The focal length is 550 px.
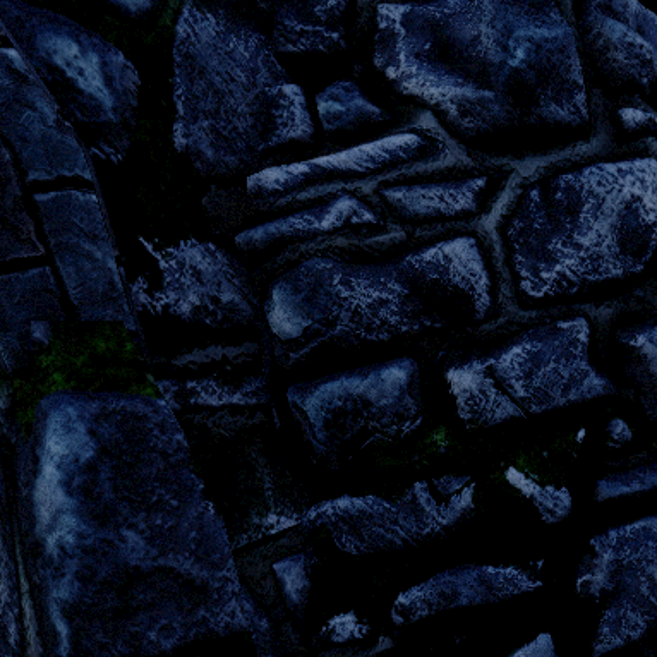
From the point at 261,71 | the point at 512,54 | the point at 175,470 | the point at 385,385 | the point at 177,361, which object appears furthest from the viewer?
the point at 261,71

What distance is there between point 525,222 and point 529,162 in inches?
8.0

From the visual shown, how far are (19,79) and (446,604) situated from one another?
1724mm

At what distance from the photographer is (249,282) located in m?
1.73

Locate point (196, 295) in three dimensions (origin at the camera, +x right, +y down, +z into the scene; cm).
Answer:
(-36, -8, 158)

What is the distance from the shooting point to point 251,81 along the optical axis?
193cm

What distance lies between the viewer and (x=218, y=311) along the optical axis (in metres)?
1.62

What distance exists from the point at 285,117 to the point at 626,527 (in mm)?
1768

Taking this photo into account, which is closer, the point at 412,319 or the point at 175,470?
the point at 175,470

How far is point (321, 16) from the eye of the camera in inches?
82.2

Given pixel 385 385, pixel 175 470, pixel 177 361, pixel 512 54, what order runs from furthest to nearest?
pixel 512 54 > pixel 385 385 > pixel 177 361 > pixel 175 470

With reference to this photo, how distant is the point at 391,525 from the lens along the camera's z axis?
1.66 meters

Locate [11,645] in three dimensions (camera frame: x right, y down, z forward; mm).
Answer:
(-726, 733, 1228)

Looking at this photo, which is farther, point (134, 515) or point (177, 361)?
point (177, 361)

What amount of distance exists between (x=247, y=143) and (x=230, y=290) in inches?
19.7

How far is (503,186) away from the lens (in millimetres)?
1829

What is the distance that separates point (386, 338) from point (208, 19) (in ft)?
3.59

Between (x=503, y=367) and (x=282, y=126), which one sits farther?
(x=282, y=126)

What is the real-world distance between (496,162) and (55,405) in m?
1.46

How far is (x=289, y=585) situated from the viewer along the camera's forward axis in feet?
5.19

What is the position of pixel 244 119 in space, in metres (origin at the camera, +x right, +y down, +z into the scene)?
(-0.25, -0.64, 1.87)

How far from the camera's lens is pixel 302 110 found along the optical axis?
76.6 inches

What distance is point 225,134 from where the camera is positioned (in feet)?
5.88
